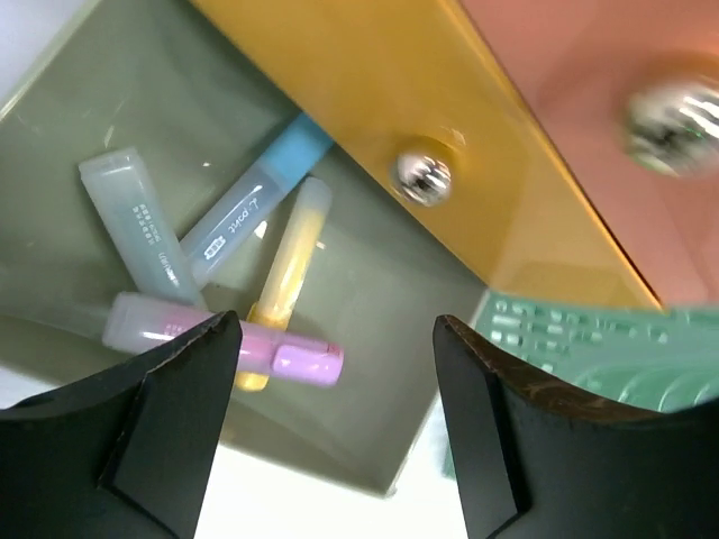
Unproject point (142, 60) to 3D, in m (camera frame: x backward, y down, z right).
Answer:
(-0.172, -0.084, -0.083)

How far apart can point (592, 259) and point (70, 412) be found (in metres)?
0.169

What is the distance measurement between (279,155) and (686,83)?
174mm

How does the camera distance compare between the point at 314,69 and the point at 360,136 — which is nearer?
the point at 314,69

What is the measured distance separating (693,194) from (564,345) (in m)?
0.200

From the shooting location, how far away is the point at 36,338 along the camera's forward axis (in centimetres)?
17.2

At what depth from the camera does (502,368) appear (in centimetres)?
9.4

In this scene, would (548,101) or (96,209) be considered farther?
(96,209)

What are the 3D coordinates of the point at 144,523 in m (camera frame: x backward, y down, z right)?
(-0.084, 0.048, -0.040)

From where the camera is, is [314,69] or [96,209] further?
[96,209]

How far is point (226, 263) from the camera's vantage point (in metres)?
0.238

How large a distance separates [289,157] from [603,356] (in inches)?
9.03

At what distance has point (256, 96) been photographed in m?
0.226

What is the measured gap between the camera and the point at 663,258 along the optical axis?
5.88 inches

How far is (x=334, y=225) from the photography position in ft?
0.874

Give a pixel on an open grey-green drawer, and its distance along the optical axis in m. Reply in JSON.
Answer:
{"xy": [112, 101], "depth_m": 0.172}

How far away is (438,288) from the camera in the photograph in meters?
0.250

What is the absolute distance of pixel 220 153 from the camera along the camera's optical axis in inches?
8.94
